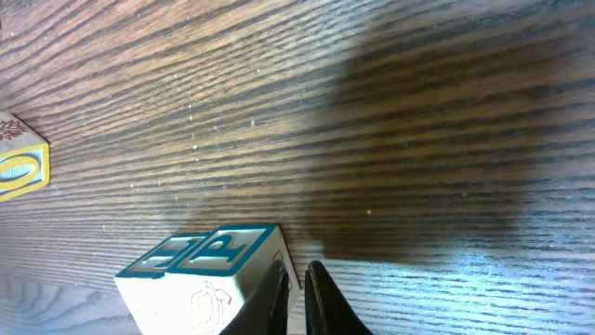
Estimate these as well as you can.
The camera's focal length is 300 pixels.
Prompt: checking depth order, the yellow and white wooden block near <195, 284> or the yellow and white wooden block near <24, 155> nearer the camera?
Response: The yellow and white wooden block near <195, 284>.

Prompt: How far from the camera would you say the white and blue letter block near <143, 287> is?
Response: 10.4 cm.

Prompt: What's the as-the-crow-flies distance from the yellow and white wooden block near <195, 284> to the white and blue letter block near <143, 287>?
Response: 2.6 cm.

